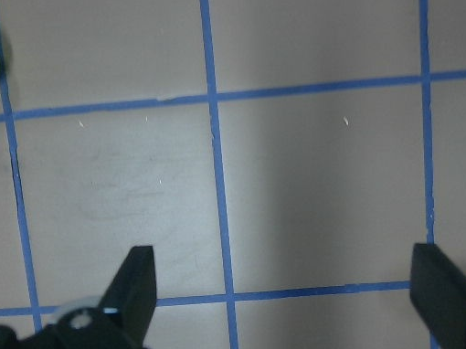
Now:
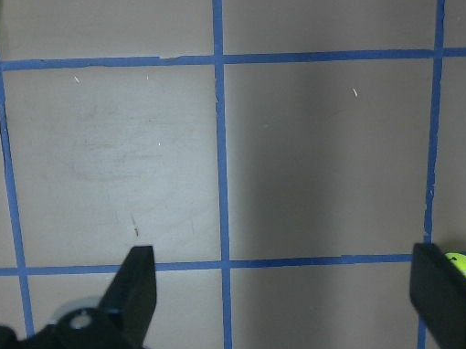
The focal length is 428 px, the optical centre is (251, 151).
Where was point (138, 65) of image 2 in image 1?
[137, 107]
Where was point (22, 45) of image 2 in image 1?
[31, 95]
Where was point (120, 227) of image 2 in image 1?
hidden
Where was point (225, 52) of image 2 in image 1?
[218, 90]
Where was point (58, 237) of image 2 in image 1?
[67, 275]
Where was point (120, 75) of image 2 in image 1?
[121, 118]
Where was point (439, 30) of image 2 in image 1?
[425, 56]
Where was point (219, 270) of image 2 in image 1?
[224, 304]
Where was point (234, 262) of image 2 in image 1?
[238, 295]
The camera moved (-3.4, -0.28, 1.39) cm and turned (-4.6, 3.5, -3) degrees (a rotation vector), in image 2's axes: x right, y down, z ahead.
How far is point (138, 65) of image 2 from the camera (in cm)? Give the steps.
Same point in image 1: (137, 107)
Lens distortion: small
Corrected for the turn = (137, 107) rotated by (4.6, -3.5, 3) degrees = (110, 64)
Disparity in x = 110 - 138 = -28 px
Pixels from centre = 110 - 251 = -141 px
Depth = (focal length * move right - pixels from centre * move ahead) / disparity = (428 * (-3.4) - (-141) * 1.39) / (-28) = (-1455.2 - (-195.99)) / (-28) = -1259.21 / (-28) = 45.0 cm
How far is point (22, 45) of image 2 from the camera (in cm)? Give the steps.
Same point in image 1: (31, 95)
Lens distortion: small
Corrected for the turn = (31, 95) rotated by (4.6, -3.5, 3) degrees = (-3, 44)
Disparity in x = -3 - 22 = -25 px
Pixels from centre = -3 - 251 = -254 px
Depth = (focal length * move right - pixels from centre * move ahead) / disparity = (428 * (-3.4) - (-254) * 1.39) / (-25) = (-1455.2 - (-353.06)) / (-25) = -1102.14 / (-25) = 44.1 cm
